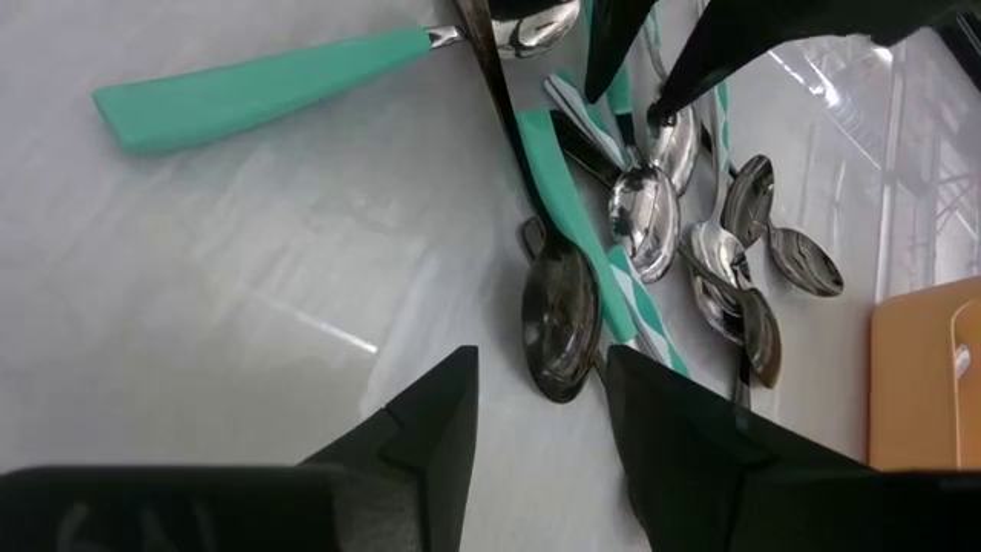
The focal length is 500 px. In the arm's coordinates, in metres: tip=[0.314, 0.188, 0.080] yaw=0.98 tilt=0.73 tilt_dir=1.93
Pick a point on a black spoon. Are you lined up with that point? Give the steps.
Black spoon: at (563, 324)
Spot straight below the gripper: (418, 372)
Error right in the picture ≈ 0.053 m
Error up in the picture ≈ 0.019 m
Picture right, in the arm's axes = (cos(yaw), sin(yaw)) = (cos(0.98), sin(0.98)) = (0.557, 0.830)
Picture up, in the arm's axes = (-sin(yaw), cos(yaw)) = (-0.830, 0.557)
Move = error right × picture right + error up × picture up = 0.053 × (0.557, 0.830) + 0.019 × (-0.830, 0.557) = (0.014, 0.055) m
New position = tip + move = (0.314, 0.188) + (0.014, 0.055) = (0.328, 0.243) m
Length of the move = √(0.014² + 0.055²) = 0.057 m
Lined up (within 0.02 m)? 0.057 ≥ 0.02, so no
